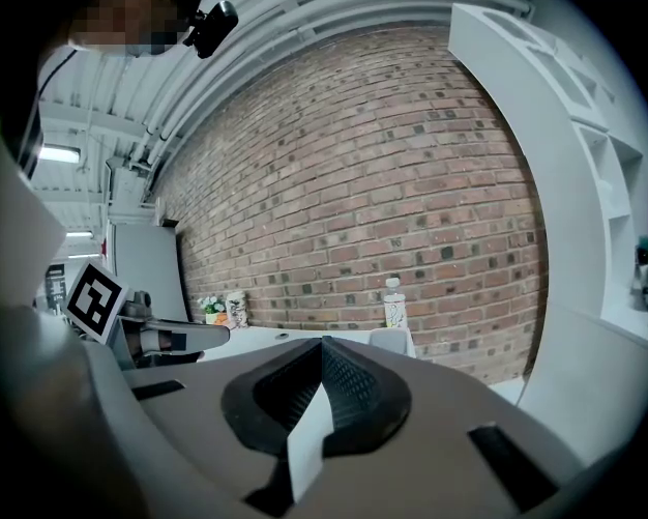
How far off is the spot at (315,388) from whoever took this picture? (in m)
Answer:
0.093 metres.
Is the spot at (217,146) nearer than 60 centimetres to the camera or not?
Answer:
No.
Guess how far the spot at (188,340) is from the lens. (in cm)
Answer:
12.5 centimetres.
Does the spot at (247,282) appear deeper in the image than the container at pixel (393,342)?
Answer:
Yes.
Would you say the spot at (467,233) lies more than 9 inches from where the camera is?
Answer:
Yes.
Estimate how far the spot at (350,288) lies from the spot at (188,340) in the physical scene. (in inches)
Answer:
19.9 inches.
